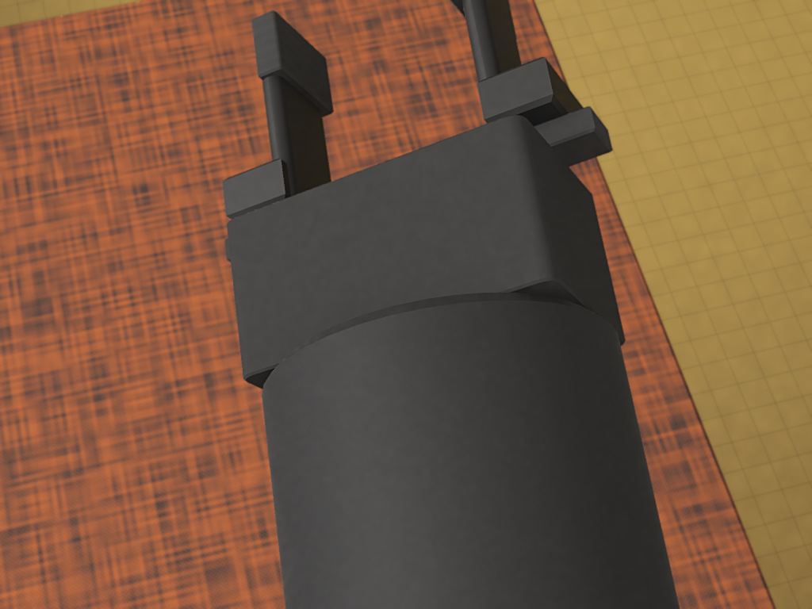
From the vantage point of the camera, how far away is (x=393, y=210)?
0.269 m

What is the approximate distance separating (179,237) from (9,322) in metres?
0.080

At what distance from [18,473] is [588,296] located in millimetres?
339

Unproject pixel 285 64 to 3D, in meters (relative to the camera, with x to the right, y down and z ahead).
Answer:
(-0.027, -0.055, 0.309)

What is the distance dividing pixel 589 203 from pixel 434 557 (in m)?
0.099

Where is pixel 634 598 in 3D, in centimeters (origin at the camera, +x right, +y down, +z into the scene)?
(4.0, 5.1, 23.5)

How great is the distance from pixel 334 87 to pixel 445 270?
0.389 m

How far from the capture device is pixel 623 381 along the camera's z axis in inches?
10.34

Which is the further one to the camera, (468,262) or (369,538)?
(468,262)

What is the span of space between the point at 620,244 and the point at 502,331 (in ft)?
1.182

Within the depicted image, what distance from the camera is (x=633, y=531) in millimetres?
242

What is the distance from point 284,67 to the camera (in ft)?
1.011

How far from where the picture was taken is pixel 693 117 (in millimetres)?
1507

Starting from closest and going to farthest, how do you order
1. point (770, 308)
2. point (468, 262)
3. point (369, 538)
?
point (369, 538)
point (468, 262)
point (770, 308)

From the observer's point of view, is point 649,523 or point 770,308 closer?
point 649,523

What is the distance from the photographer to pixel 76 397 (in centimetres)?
55.7

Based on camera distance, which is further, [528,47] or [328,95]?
[528,47]

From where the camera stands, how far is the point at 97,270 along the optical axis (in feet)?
1.921

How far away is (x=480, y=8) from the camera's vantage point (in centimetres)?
29.0

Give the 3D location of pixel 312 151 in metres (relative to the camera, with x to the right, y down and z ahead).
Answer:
(-0.022, -0.035, 0.313)

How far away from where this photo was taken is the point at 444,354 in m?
0.243

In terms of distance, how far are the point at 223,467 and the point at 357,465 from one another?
312 mm

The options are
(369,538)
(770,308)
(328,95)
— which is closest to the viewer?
(369,538)
